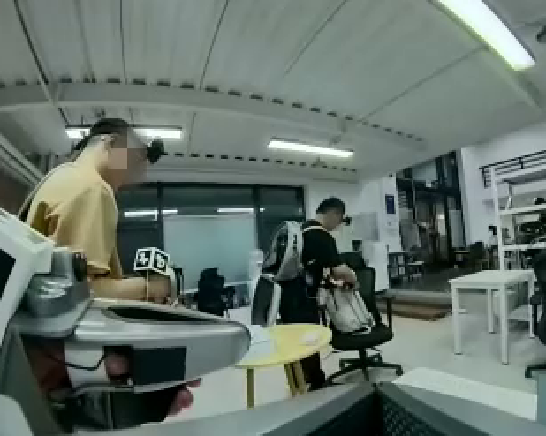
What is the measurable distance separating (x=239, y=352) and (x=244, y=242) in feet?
16.38

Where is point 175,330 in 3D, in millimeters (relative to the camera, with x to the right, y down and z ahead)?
(-56, 59, 145)

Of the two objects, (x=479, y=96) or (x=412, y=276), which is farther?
(x=412, y=276)

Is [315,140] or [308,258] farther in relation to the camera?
[315,140]

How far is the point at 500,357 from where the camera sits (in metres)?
1.54

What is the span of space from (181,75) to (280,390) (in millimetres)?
3035

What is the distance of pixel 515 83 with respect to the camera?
1.85m

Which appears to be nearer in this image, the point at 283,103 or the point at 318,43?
the point at 318,43

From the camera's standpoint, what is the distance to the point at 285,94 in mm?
2934

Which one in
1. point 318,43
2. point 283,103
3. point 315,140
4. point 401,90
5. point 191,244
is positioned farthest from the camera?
point 191,244

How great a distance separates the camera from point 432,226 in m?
5.08

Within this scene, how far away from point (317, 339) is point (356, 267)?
54.01 inches

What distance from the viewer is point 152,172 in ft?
15.25

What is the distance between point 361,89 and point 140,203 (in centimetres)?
384.9

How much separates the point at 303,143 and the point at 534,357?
351.7 centimetres

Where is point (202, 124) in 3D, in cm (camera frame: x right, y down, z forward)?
(-94.3, -119.4, 362.1)

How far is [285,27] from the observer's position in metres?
1.99

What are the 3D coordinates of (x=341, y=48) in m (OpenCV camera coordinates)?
(0.490, -1.502, 2.156)

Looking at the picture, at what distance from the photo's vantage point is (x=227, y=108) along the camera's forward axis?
2894mm

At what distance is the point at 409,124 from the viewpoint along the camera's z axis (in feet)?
11.27

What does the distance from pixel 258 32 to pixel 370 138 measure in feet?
7.17

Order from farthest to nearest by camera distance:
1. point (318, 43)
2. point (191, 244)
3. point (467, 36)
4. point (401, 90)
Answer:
point (191, 244), point (401, 90), point (318, 43), point (467, 36)

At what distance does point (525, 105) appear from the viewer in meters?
2.33
